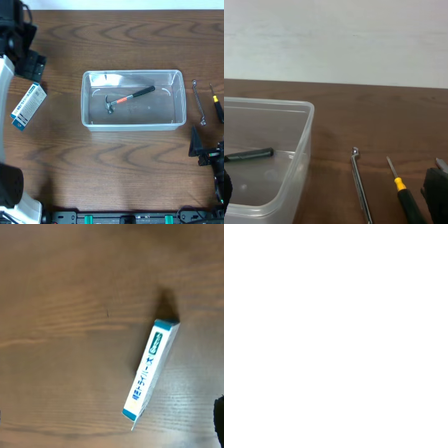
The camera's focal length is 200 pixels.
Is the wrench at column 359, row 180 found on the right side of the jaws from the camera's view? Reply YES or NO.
YES
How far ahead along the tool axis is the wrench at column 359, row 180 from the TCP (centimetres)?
16.2 centimetres
